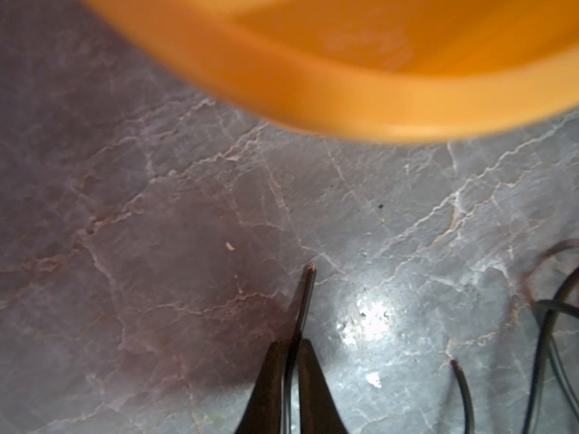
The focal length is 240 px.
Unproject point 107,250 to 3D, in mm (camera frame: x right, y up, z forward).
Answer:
(-67, -11, 90)

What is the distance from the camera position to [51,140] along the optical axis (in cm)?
8.5

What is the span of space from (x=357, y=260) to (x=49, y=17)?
0.132 metres

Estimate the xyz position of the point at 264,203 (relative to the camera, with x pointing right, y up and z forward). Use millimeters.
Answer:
(-9, 5, 91)

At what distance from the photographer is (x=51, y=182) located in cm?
8.6

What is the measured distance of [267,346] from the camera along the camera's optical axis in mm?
98

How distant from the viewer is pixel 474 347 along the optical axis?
0.337 feet

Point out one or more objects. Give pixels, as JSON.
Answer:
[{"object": "cable", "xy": [307, 293]}]

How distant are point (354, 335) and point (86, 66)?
13.4 centimetres

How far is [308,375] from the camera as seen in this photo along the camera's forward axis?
0.075 m

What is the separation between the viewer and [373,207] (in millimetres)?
93

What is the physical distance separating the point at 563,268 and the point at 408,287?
6.7cm

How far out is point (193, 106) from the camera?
86 mm

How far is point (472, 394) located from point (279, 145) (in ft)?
0.420

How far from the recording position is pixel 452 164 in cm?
9.3
